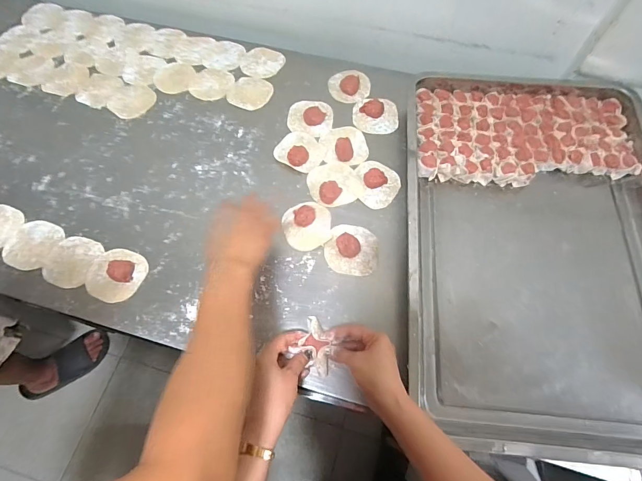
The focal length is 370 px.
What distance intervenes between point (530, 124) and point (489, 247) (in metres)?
0.236

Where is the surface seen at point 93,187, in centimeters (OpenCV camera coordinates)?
(-37.7, -8.9, 61.0)

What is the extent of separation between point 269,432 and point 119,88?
2.196 feet

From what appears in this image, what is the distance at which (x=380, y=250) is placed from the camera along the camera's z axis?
0.567 m

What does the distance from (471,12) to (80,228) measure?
761mm

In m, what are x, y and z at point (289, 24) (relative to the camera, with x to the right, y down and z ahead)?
(-0.066, -0.447, 0.761)

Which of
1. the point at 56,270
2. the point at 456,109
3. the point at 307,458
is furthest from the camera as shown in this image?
the point at 307,458

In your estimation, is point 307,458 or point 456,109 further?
point 307,458

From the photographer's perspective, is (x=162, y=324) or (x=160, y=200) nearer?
(x=162, y=324)

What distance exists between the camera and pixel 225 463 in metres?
0.274

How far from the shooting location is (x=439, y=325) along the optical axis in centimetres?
51.5

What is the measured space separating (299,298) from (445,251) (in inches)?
9.19

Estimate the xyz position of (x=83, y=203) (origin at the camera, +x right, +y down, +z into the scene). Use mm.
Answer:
(-384, -60, 596)

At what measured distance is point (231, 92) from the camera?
2.279 ft

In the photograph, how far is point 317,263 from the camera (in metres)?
0.557

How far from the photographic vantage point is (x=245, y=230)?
1.500 ft

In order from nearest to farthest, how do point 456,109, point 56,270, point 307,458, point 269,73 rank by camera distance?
point 56,270 < point 456,109 < point 269,73 < point 307,458

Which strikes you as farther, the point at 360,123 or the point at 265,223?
the point at 360,123

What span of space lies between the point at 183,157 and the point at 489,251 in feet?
1.734

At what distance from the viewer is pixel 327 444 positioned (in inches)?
45.12

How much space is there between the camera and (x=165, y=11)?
0.778 metres

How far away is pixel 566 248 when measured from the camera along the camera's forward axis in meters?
0.567

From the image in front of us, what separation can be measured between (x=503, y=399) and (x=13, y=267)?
71.7 centimetres
